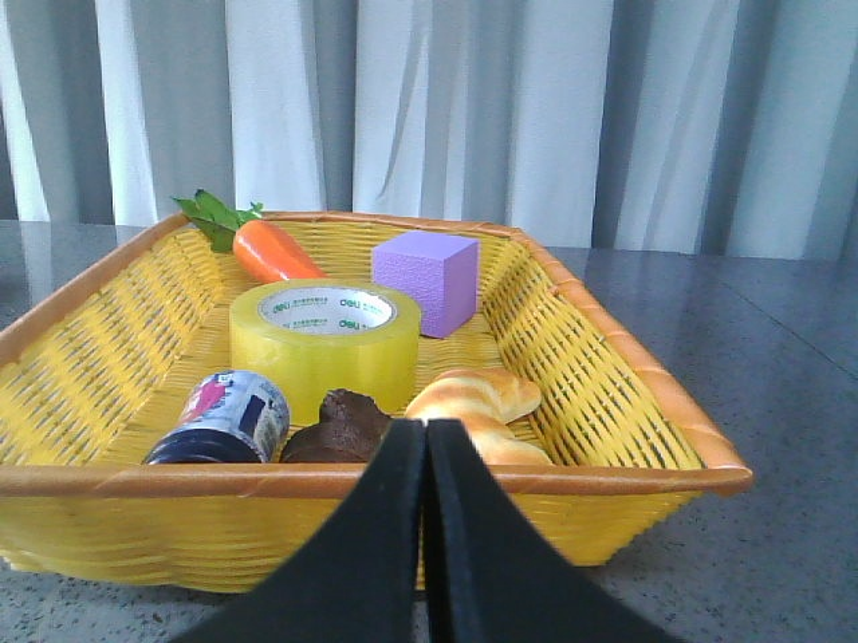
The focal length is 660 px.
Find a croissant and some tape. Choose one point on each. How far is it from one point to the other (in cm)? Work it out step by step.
Croissant: at (472, 403), depth: about 31.2 cm
Tape: at (325, 342), depth: about 34.4 cm
Offset across the image: about 7.9 cm
Depth offset = 34.4 - 31.2 = 3.2 cm
Distance = sqrt(offset across the image^2 + depth offset^2) = sqrt(7.9^2 + 3.2^2) = 8.5 cm
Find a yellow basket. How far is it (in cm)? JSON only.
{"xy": [644, 377], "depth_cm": 29.9}
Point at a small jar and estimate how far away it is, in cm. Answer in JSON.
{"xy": [221, 419], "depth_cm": 26.3}
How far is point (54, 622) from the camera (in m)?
0.24
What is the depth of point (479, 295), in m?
0.55
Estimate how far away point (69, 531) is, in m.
0.20
